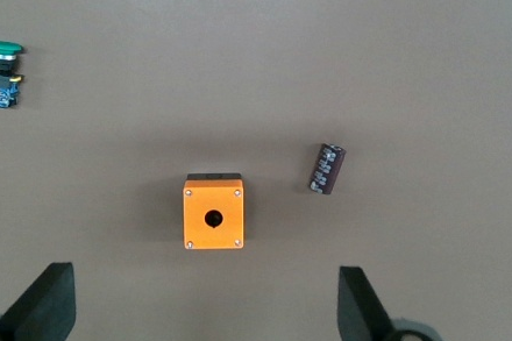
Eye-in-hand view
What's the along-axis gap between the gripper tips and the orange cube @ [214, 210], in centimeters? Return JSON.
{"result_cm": 37.1}
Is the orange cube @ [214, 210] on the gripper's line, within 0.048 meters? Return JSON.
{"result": false}
